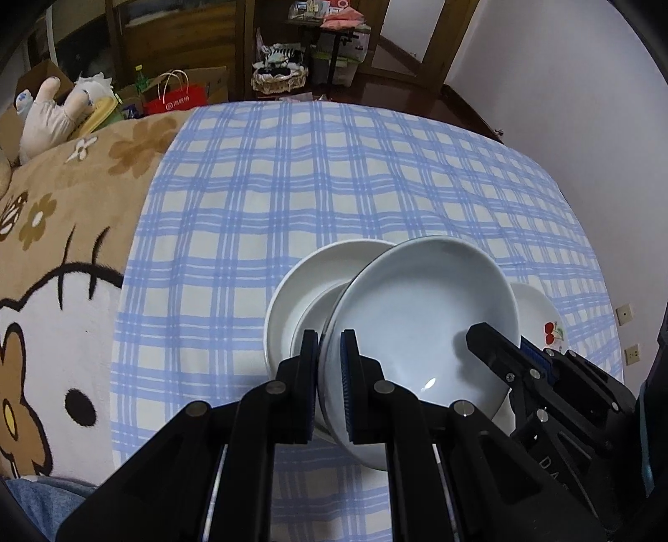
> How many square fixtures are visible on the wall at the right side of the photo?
There are two square fixtures on the wall.
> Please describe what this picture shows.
A black gripper is positioned at a tilted white bowl above other white dishes on a checked cloth, with a patterned brown blanket to the left and assorted household items in the background.
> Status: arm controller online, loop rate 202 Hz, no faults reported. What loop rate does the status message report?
202 Hz
> Please report the distance between the lens and the spot at pixel (467, 343). Round it.
13 cm
> How far apart are the checked bedsheet located at (334, 187) and the spot located at (300, 300) in real space, point to point? Round it.
16 cm
> What's the camera's distance to the spot at pixel (313, 277)? Round it.
18 cm
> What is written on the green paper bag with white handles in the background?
The paper bag with white handles is red, not green, and its writing is not clearly legible.
> Need to know how much deeper the checked bedsheet located at (334, 187) is than the spot located at (300, 300). Round it.
11 cm
